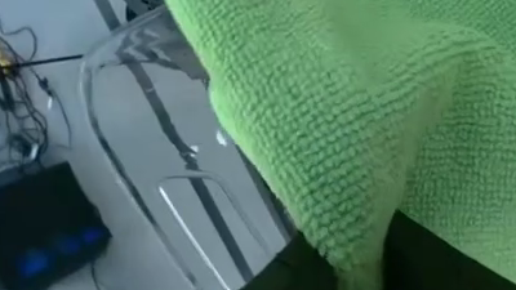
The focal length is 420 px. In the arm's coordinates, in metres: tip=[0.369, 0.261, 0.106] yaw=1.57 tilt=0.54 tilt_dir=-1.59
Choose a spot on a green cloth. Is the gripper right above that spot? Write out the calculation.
Green cloth: at (470, 80)
Spot straight below the gripper: (461, 127)
Error right in the image: about 0.019 m
Error up in the image: about 0.037 m
Image right, in the arm's axes = (cos(yaw), sin(yaw)) = (cos(1.57), sin(1.57)) = (0.001, 1.000)
Image up, in the arm's axes = (-sin(yaw), cos(yaw)) = (-1.000, 0.001)
Move = error right * image right + error up * image up = 0.019 * (0.001, 1.000) + 0.037 * (-1.000, 0.001) = (-0.037, 0.019) m
New position = tip + move = (0.369, 0.261) + (-0.037, 0.019) = (0.332, 0.280) m
Distance to move = sqrt((-0.037)^2 + 0.019^2) = 0.042 m
Lined up (within 0.02 m)? 0.042 >= 0.02, so no
